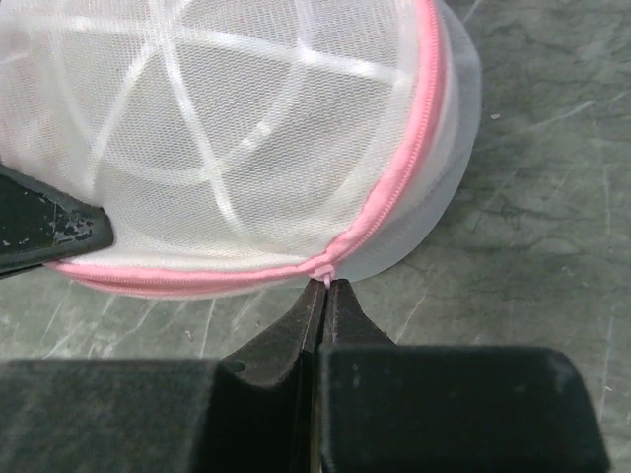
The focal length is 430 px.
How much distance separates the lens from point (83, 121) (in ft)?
0.488

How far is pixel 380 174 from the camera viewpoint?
0.128 metres

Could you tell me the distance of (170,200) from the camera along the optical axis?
14.6cm

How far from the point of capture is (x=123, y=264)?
0.500ft

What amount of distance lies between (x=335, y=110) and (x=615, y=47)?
0.574 ft

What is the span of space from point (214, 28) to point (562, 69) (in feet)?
0.589

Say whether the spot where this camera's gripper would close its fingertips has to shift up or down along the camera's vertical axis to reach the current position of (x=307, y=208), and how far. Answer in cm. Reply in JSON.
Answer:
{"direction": "up", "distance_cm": 2.7}

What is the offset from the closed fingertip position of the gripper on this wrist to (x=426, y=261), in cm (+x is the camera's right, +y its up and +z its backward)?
(5.2, 0.5, -6.9)

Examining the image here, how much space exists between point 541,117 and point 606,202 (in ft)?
0.175

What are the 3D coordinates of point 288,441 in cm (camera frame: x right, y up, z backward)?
(-0.3, -2.7, -5.6)

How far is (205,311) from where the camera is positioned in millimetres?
259

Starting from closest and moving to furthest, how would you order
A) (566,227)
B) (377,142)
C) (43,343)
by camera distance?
(377,142) < (566,227) < (43,343)

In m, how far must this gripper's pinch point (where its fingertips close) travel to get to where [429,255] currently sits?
0.087

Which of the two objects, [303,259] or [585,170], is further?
[585,170]

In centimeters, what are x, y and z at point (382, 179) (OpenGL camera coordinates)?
(2.0, 1.7, -12.7)

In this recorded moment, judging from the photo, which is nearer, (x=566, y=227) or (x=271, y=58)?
(x=271, y=58)

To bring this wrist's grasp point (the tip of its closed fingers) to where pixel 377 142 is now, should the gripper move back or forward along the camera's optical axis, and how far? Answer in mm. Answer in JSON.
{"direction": "back", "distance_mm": 23}

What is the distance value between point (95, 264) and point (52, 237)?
16 mm

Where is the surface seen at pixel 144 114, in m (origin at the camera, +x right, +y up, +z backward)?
(-0.054, 0.039, -0.140)

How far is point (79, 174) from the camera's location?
0.510ft

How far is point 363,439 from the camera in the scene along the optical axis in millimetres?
29

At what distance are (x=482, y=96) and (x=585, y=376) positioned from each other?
14.8cm

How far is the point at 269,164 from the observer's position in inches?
5.24

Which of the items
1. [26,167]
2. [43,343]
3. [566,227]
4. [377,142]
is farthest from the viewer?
[43,343]

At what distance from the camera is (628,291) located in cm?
18.2

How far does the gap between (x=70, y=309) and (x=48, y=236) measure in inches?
6.73
